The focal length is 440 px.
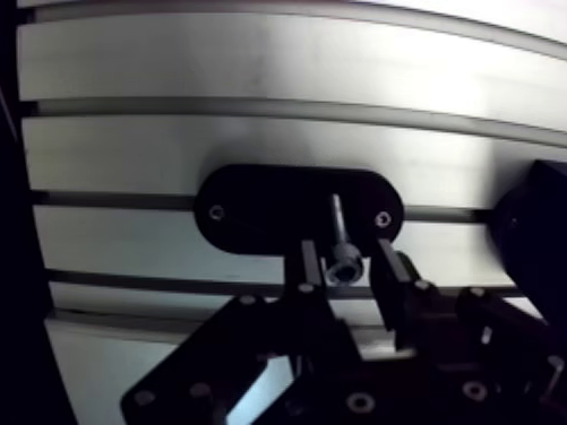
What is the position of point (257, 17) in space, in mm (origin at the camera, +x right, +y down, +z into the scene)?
(-11, -89, 184)

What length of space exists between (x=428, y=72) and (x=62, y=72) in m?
0.18

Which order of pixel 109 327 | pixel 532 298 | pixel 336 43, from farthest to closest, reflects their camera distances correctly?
pixel 109 327 > pixel 532 298 > pixel 336 43

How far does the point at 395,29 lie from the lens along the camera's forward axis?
187 mm

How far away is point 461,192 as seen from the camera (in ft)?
0.72

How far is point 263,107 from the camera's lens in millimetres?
207

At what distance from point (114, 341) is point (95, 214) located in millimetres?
78

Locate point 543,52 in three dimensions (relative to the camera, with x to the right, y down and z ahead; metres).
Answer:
(0.145, -0.089, 0.197)

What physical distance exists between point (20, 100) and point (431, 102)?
0.691 feet

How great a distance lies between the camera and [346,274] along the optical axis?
175 mm

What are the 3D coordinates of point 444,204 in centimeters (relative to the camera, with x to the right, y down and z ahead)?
(8.6, -0.5, 22.3)

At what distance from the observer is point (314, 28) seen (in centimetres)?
18.7

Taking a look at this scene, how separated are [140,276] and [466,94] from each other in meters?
0.20

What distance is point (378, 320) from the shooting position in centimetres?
25.0

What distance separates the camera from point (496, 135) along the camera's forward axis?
0.701 feet

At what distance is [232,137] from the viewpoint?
0.21 metres

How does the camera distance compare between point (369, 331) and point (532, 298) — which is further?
point (369, 331)

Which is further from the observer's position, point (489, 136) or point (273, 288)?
point (273, 288)

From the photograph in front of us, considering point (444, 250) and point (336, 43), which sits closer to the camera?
point (336, 43)

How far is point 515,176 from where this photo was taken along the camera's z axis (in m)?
0.22

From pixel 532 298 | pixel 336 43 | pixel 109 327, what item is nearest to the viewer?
pixel 336 43

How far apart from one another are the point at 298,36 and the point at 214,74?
42mm

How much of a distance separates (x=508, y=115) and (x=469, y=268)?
9.2 cm
